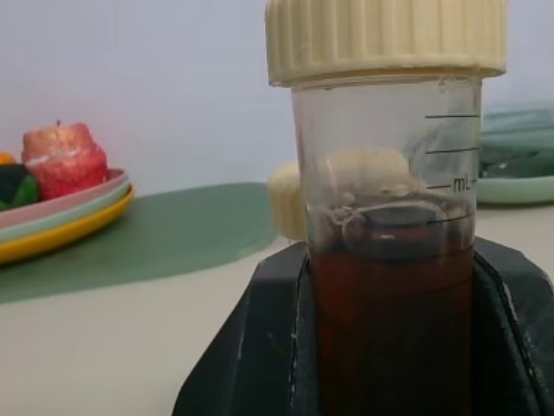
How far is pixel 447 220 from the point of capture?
74 mm

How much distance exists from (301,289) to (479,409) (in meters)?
0.03

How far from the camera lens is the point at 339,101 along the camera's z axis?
0.07 metres

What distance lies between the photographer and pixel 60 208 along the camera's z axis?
1.470ft

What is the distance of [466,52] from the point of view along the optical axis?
0.07 metres

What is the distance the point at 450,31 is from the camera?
68 mm

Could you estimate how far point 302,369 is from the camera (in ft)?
0.22

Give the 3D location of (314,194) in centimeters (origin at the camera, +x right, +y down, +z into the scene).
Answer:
(0.5, -0.2, 8.1)

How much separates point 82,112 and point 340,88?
530 mm

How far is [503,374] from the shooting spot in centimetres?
6.6

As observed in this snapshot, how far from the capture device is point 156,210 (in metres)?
0.54

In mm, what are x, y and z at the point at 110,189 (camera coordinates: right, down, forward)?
(-136, -15, 492)

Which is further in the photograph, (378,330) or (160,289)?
(160,289)

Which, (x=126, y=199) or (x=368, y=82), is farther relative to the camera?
(x=126, y=199)

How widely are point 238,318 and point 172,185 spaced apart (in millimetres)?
523

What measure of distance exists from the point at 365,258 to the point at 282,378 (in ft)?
0.07

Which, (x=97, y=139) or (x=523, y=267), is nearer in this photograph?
(x=523, y=267)

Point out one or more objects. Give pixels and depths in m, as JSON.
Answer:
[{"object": "maroon test tube", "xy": [393, 352], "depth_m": 0.076}]
